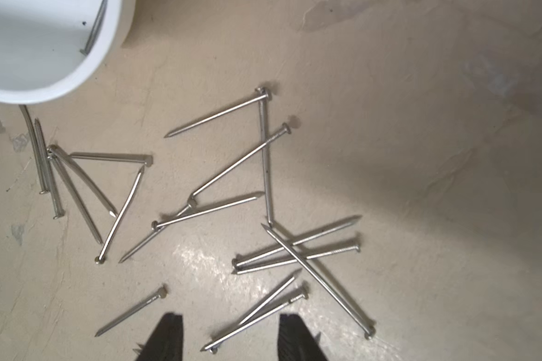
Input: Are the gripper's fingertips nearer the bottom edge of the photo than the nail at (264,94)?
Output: yes
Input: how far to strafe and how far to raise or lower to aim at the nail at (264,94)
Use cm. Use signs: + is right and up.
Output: [1.8, 3.9]
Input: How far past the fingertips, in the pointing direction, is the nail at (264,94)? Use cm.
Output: 10.9
